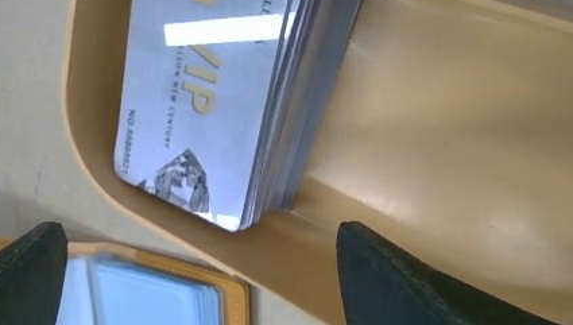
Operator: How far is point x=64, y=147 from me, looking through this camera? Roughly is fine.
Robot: 265 mm
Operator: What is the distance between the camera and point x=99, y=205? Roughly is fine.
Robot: 267 mm
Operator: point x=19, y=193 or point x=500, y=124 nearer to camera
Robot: Point x=500, y=124
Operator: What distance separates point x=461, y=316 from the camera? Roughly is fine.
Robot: 90 mm
